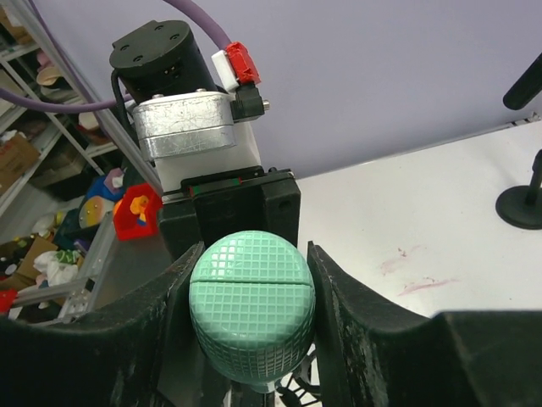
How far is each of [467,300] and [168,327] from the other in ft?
2.114

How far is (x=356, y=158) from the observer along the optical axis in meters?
0.963

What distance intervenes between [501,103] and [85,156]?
2.769 m

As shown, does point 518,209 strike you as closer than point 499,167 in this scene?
Yes

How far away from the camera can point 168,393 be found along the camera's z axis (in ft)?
0.275

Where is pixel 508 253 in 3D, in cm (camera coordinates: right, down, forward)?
(44.5, 9.0, 62.2)

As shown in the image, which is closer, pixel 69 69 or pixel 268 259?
pixel 268 259

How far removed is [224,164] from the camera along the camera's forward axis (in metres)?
0.193

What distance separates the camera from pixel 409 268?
26.31 inches

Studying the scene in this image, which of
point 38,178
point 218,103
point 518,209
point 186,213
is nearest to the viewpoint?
point 218,103

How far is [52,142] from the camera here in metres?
2.443

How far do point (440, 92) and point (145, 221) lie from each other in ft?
2.915

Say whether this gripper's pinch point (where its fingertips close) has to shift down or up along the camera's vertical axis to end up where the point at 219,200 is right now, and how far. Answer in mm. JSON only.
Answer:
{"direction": "up", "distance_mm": 22}

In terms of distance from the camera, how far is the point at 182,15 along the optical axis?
691mm

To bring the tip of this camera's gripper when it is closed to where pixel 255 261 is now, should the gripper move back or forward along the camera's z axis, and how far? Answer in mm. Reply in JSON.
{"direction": "back", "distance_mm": 40}

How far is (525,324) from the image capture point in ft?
0.107

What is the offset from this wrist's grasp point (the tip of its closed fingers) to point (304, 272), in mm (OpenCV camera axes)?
(16, 2, -41)

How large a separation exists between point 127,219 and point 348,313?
108.4cm

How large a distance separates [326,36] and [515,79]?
484 millimetres

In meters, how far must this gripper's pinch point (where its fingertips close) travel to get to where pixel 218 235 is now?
0.065

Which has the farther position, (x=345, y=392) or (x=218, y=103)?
(x=218, y=103)

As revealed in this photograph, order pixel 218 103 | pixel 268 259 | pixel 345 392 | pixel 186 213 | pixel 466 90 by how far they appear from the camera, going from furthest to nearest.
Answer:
pixel 466 90
pixel 186 213
pixel 218 103
pixel 268 259
pixel 345 392

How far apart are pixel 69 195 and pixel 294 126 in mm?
2598

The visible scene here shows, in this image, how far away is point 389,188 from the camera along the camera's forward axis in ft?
2.710

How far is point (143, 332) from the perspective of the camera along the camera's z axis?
6.8 centimetres

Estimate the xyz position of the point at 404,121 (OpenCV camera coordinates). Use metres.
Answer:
(0.349, -0.223, 0.882)

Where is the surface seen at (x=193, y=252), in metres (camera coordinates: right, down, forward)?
(-0.030, 0.018, 0.127)
